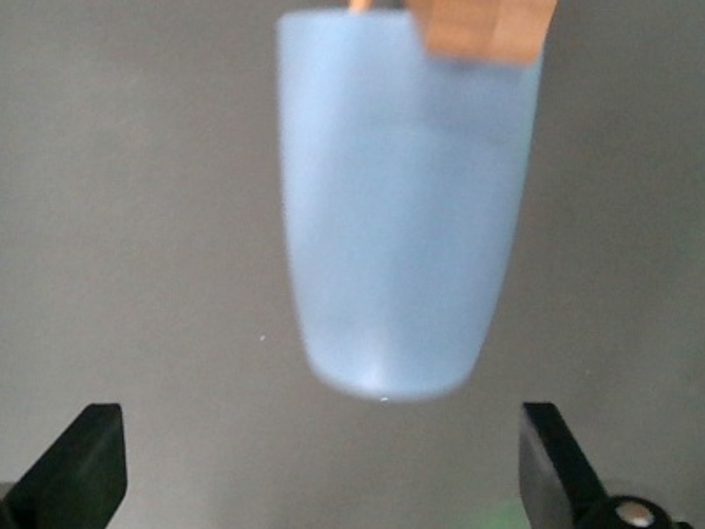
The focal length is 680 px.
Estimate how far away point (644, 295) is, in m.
0.669
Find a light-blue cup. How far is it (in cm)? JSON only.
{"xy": [405, 144], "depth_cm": 19.5}
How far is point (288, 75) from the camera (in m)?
0.213
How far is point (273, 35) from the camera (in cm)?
48.8
